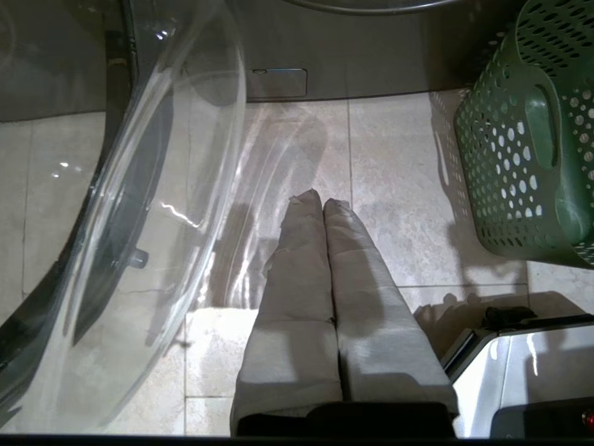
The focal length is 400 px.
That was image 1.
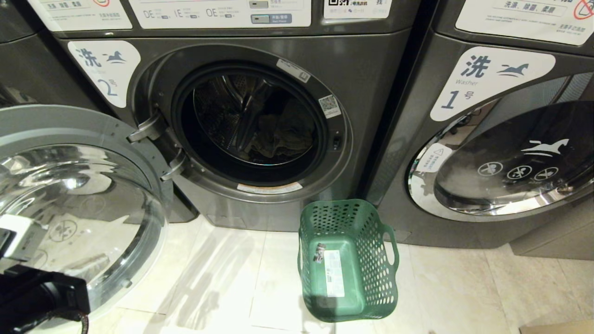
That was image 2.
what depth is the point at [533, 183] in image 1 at 52.0 centimetres.
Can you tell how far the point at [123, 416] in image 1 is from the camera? 75.4 centimetres.
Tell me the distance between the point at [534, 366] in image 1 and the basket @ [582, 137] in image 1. 46.3 centimetres.
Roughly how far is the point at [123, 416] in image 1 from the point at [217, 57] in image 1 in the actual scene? 68.1 centimetres.
